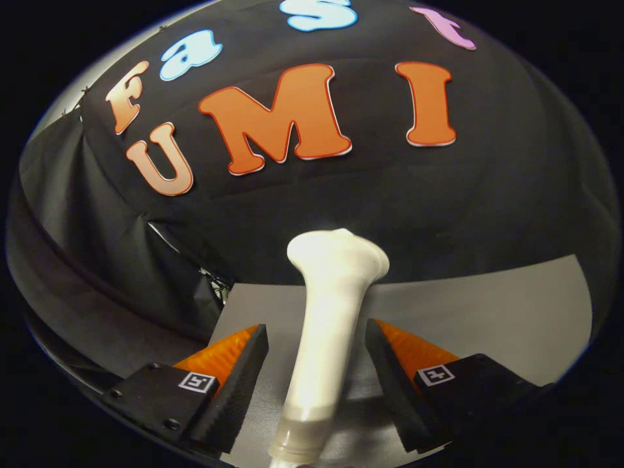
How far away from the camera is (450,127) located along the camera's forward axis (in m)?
0.452

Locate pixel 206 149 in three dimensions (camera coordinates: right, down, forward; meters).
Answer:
(-0.348, -0.325, 0.591)

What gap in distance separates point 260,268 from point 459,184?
971 millimetres

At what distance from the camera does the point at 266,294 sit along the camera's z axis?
0.289 m

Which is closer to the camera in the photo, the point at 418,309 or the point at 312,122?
the point at 418,309

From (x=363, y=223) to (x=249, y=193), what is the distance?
0.438 meters

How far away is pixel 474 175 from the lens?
0.548 metres

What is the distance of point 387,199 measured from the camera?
68.7cm

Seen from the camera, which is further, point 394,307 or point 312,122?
point 312,122

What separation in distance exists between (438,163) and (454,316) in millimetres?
562

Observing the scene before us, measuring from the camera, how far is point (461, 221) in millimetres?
700

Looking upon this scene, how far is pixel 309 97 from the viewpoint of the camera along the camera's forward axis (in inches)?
18.09

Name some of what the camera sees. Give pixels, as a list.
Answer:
- garment steamer (324, 331)

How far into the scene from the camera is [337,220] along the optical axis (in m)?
0.785

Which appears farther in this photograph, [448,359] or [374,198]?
[374,198]

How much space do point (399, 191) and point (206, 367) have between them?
716 mm

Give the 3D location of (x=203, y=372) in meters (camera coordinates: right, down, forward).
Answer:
(-0.055, 0.078, 0.073)

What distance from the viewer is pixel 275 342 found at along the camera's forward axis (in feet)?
0.734
